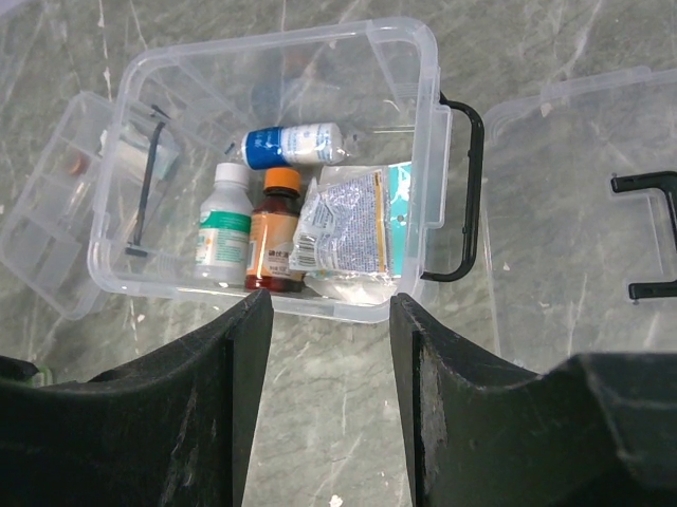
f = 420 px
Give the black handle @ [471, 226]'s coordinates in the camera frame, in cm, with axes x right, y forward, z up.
(7.3, 24.4, 1.4)
